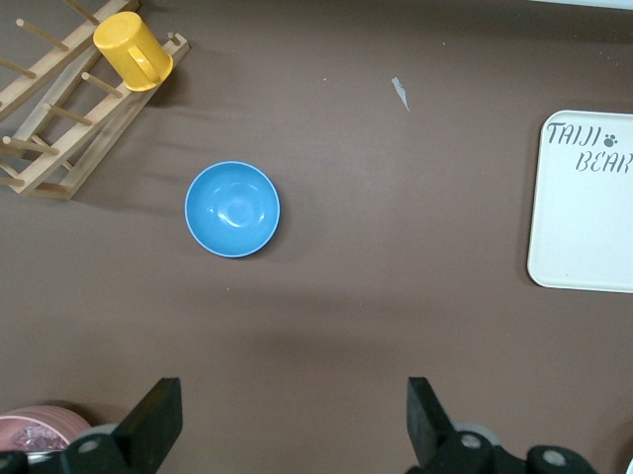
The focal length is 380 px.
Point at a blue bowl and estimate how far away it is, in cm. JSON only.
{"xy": [231, 202], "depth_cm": 57.5}
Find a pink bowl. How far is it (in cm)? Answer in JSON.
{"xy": [64, 422], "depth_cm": 55.3}
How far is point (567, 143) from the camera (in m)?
0.570
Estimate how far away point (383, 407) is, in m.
0.600
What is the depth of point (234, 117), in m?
0.582
